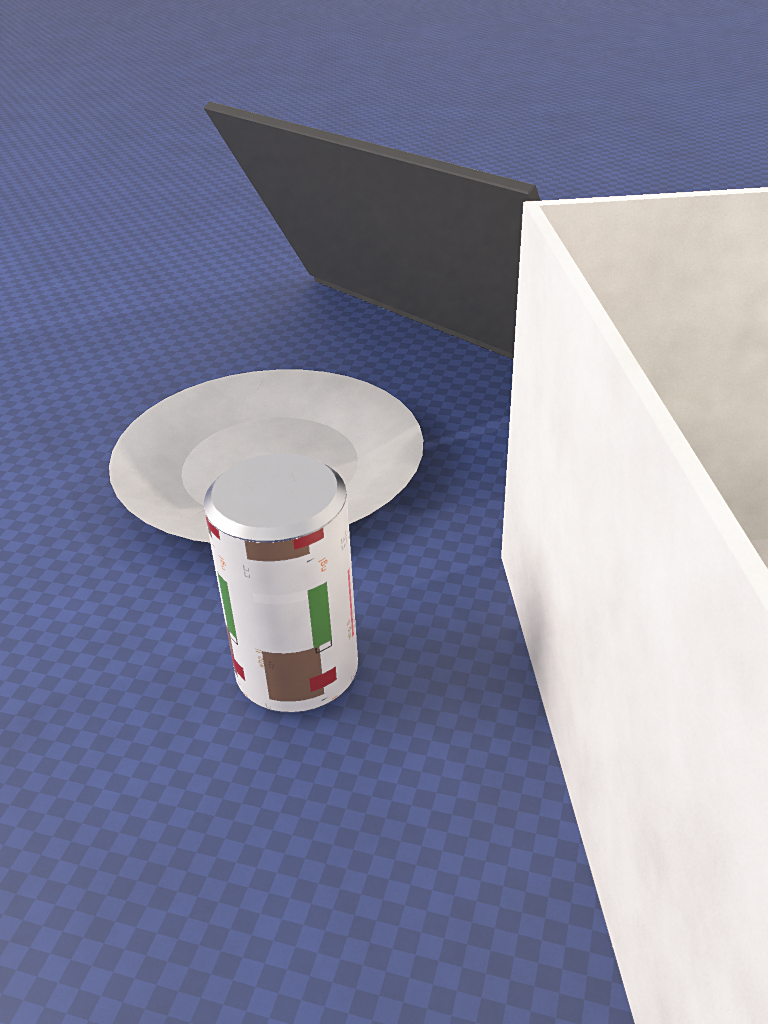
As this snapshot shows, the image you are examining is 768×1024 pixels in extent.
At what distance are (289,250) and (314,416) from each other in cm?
34.3

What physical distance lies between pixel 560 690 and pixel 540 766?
0.135 feet

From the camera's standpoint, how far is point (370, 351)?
2.586 ft

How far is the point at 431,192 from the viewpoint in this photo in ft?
2.068

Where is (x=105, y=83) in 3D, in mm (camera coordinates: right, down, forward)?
(-476, -733, 1584)

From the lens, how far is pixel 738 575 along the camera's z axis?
23.0 centimetres

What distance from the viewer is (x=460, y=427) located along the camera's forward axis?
27.14 inches

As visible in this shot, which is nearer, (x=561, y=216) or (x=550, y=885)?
(x=550, y=885)

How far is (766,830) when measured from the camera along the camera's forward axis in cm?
22.5

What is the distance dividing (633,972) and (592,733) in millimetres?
89

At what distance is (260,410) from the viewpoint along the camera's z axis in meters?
0.704

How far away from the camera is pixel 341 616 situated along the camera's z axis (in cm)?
45.3

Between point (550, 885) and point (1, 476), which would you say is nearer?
point (550, 885)

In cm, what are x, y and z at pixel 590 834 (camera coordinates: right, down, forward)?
(8.9, 13.9, 40.0)

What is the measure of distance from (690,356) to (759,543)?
0.147 m

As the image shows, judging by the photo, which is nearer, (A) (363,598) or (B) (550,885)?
(B) (550,885)

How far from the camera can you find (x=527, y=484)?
476 millimetres
